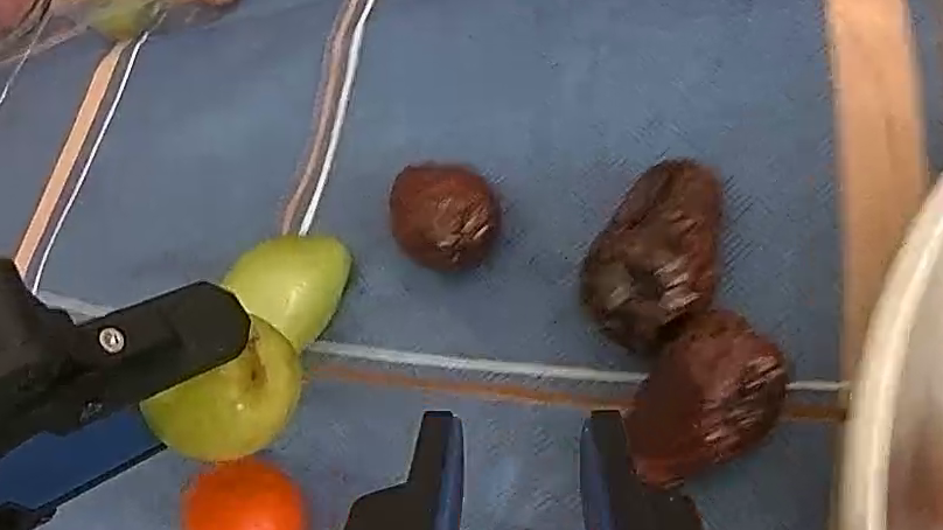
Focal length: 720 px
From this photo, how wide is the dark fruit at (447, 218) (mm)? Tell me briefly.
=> About 34 mm, judging by the image.
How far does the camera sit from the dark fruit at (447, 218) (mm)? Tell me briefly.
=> It's roughly 209 mm from the lens.
